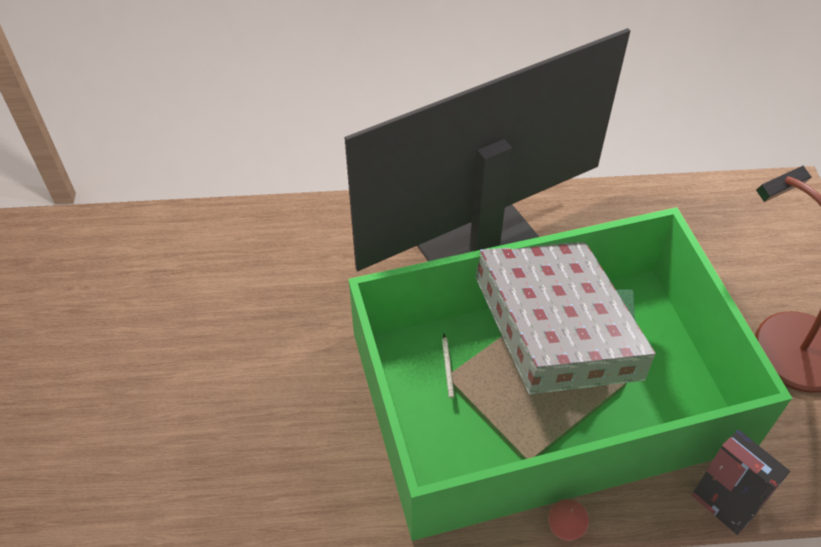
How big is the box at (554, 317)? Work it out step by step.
Real span ≈ 21.0 cm
Edges: (504, 341), (616, 290)
Apparent span = √((616 - 504)² + (341 - 290)²) = 123 px
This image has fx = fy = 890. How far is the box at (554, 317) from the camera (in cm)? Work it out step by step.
Depth = focal length · real span / apparent span = 890 · 21.0 / 123 = 152.0 cm
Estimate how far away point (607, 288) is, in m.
1.47
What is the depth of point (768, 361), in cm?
139.0
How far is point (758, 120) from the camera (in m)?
2.87
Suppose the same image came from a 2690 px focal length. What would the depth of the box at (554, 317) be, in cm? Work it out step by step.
Depth = focal length · real span / apparent span = 2690 · 21.0 / 123 = 459.3 cm
